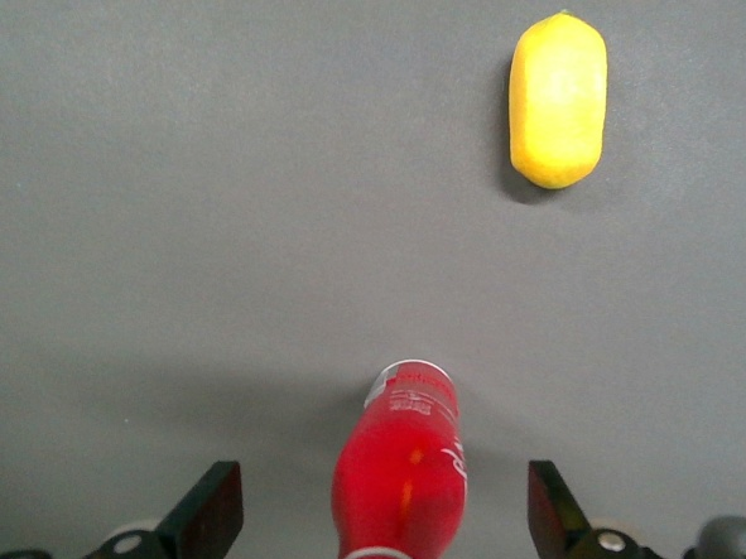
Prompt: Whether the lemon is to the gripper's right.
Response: yes

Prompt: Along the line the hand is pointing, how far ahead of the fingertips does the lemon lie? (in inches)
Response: 3.6

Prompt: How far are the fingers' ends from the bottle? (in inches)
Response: 0.3

